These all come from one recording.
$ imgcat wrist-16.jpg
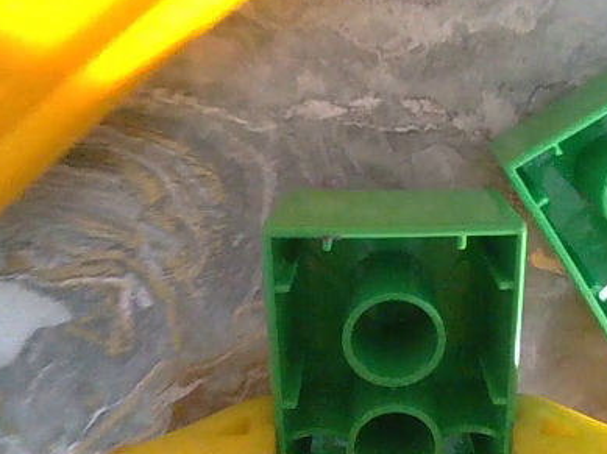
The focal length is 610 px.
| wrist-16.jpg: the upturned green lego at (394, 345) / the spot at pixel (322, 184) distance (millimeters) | 40 |
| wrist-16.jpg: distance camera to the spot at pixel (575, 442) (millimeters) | 72 |
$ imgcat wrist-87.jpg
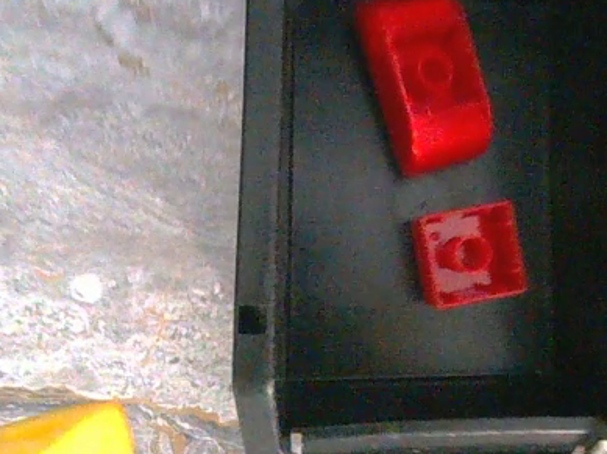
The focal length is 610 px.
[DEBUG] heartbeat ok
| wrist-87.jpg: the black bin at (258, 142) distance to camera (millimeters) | 151 |
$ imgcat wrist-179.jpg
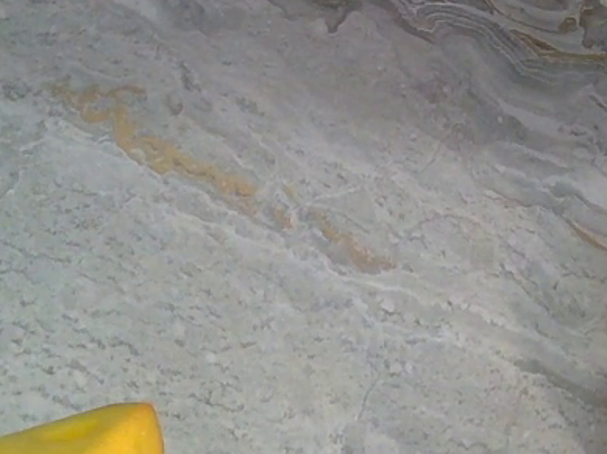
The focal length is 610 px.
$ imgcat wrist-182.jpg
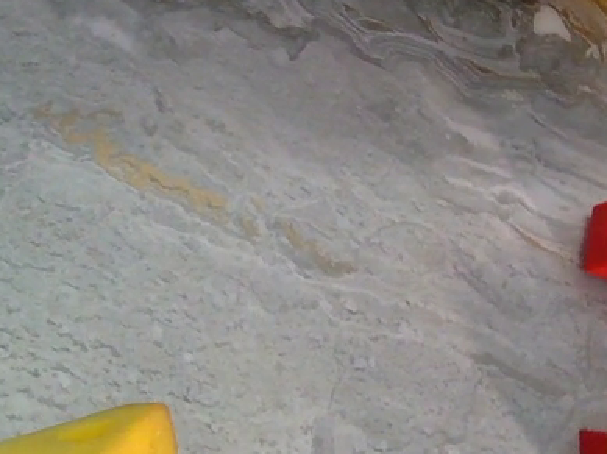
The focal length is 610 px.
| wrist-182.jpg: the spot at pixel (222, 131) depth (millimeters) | 236 |
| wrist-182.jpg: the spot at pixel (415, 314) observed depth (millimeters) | 239 |
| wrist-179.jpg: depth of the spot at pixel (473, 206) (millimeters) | 224 |
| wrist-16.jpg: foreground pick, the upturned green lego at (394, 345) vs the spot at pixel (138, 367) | upturned green lego at (394, 345) |
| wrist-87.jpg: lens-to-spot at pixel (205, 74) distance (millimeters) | 230 |
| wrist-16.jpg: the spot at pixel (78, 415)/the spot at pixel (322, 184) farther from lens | spot at pixel (78, 415) |
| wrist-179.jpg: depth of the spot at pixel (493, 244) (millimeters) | 223 |
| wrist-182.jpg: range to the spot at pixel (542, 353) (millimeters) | 248 |
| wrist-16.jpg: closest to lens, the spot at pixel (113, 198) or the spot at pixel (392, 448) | spot at pixel (392, 448) |
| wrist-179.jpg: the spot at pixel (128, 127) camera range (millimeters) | 207 |
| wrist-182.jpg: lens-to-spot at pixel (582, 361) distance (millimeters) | 251 |
